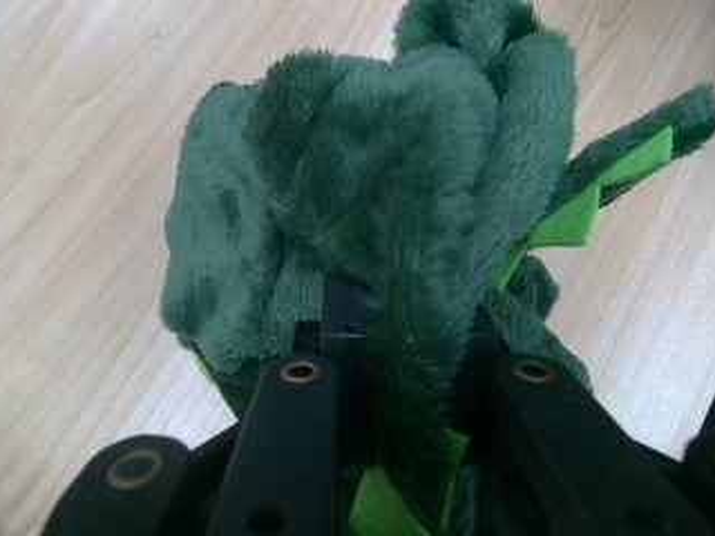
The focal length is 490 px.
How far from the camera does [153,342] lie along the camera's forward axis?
0.773ft

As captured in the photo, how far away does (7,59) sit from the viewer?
262 mm

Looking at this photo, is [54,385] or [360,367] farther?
[54,385]

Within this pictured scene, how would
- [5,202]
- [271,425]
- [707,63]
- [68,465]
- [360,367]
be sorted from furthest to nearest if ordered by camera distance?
[707,63] > [5,202] > [68,465] > [360,367] > [271,425]

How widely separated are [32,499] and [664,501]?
0.870 feet

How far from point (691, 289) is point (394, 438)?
232 mm

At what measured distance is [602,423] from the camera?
61mm

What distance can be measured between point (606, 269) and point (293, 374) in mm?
221

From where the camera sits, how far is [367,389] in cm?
8.2

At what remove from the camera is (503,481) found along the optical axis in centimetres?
7.1

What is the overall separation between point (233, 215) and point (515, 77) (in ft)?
0.224

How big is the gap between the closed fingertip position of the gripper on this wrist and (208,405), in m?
0.152

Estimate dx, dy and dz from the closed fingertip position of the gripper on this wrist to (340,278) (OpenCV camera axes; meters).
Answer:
(-0.009, -0.006, -0.021)

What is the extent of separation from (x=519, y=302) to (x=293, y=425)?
0.194 ft

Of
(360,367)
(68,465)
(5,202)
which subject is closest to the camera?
(360,367)

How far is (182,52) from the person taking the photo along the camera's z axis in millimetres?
265

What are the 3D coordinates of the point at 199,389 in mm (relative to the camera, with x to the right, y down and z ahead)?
(-76, 59, 232)

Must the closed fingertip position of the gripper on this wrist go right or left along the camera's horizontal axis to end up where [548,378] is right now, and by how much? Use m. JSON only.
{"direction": "right", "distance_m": 0.022}

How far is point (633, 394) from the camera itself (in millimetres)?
237

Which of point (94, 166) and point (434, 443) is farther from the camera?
point (94, 166)

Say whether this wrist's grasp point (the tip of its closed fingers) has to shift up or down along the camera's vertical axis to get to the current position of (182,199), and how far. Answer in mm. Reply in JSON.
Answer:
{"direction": "up", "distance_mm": 26}

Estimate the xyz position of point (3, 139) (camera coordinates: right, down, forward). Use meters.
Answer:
(-0.191, -0.069, 0.253)

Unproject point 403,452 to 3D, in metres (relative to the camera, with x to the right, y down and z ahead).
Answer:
(0.007, 0.030, 0.080)

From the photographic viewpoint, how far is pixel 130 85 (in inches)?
10.26

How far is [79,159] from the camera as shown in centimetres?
25.2

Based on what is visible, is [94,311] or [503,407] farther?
[94,311]

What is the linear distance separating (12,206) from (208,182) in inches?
7.49
